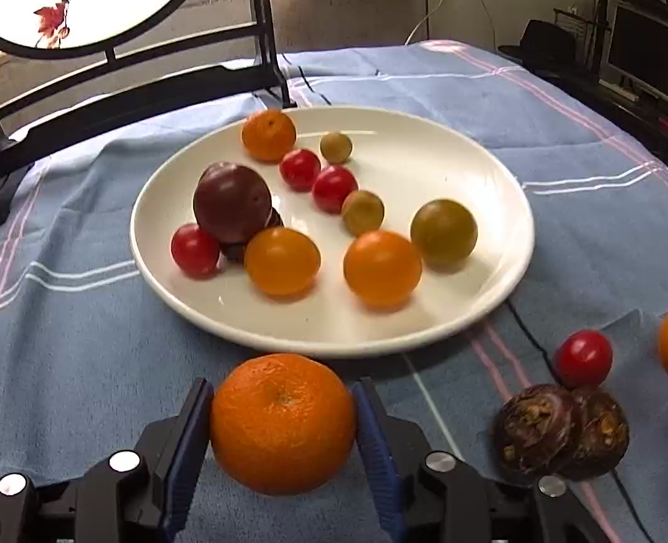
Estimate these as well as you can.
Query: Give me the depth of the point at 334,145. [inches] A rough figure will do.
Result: 12 in.
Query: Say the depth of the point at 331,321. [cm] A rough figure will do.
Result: 19 cm.
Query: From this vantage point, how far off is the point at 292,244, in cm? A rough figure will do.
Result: 19 cm.
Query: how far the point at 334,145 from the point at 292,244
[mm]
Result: 136 mm.
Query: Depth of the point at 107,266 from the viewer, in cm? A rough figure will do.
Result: 24 cm.
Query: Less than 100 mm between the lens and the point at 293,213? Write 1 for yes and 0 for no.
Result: 0
